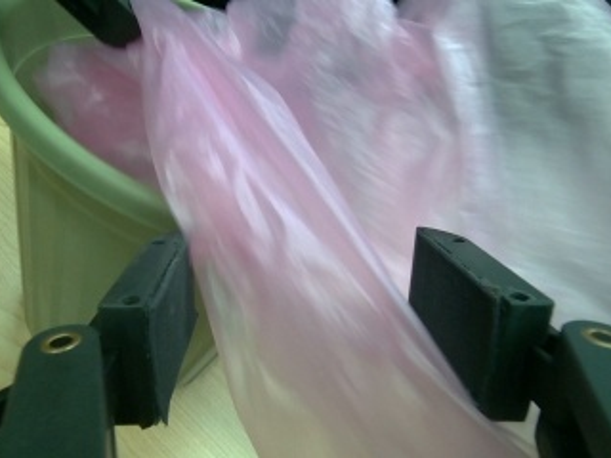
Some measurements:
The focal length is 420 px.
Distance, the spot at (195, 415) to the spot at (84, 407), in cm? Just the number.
27.1
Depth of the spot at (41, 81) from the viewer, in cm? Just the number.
19.7
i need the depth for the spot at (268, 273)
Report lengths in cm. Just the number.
9.2
